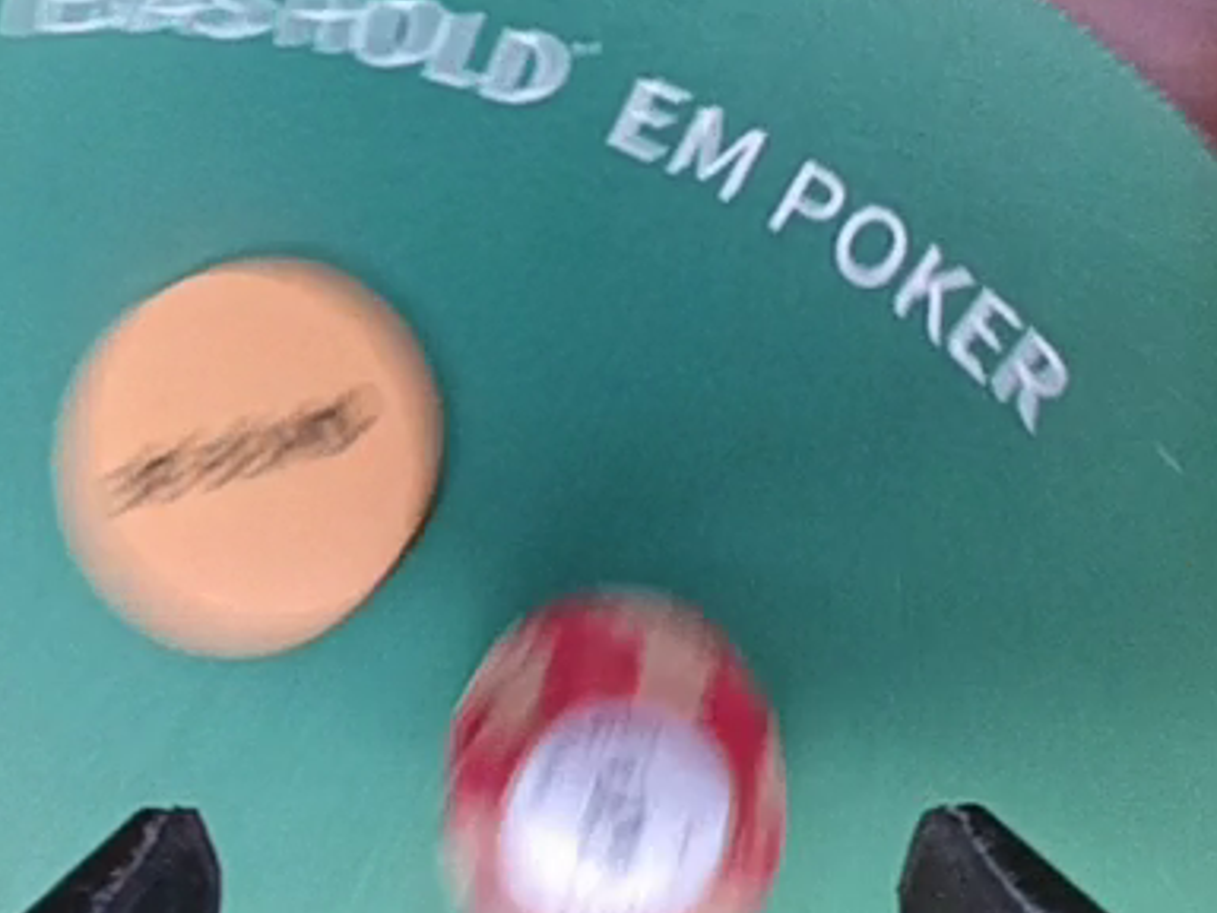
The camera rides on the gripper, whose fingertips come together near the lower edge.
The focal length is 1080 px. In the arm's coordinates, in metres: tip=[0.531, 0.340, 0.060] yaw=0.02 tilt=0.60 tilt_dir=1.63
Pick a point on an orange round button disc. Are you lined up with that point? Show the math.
Orange round button disc: at (248, 454)
Where the gripper would land, going straight down: (564, 817)
Offset right in the image ~ -0.040 m
Offset up in the image ~ 0.044 m
Image right, in the arm's axes = (cos(yaw), sin(yaw)) = (cos(0.02), sin(0.02)) = (1.000, 0.020)
Image up, in the arm's axes = (-sin(yaw), cos(yaw)) = (-0.020, 1.000)
Move = offset right * image right + offset up * image up = -0.040 * (1.000, 0.020) + 0.044 * (-0.020, 1.000) = (-0.041, 0.043) m
Goal = tip + move = (0.531, 0.340) + (-0.041, 0.043) = (0.490, 0.383) m
Length of the move = sqrt((-0.041)**2 + 0.043**2) = 0.059 m
Lined up (within 0.02 m)? 0.059 >= 0.02, so no
